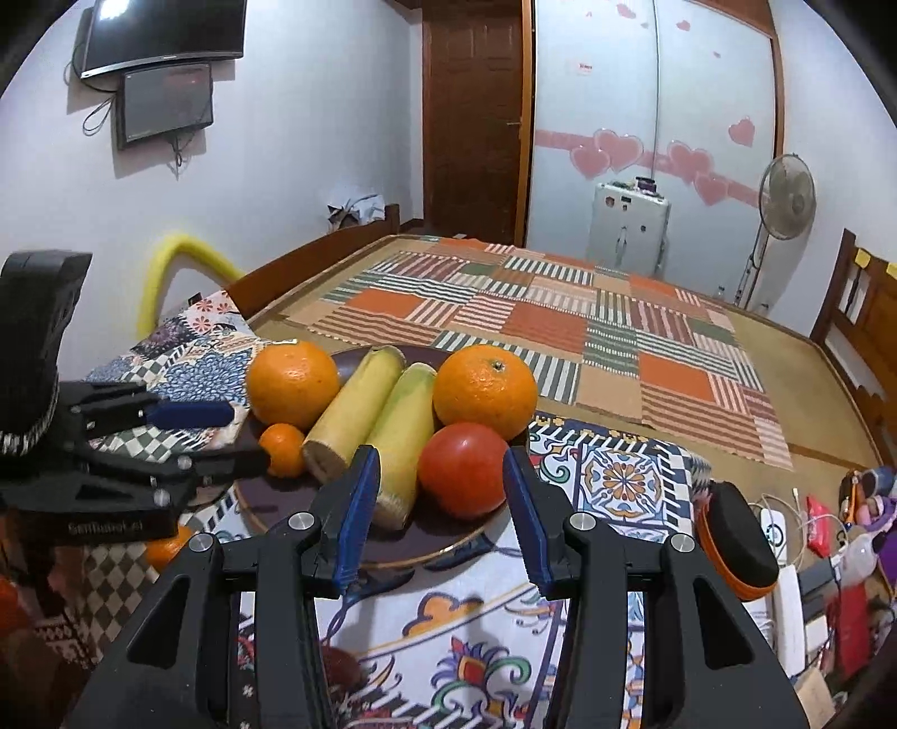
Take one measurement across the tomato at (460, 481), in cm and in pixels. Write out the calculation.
Real span ≈ 4.8 cm
Opposite edges: (458, 519), (465, 421)
Span in the image = √((465 − 458)² + (519 − 421)²) = 98 px
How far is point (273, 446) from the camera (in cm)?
18.3
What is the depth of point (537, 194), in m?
1.77
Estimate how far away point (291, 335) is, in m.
0.72
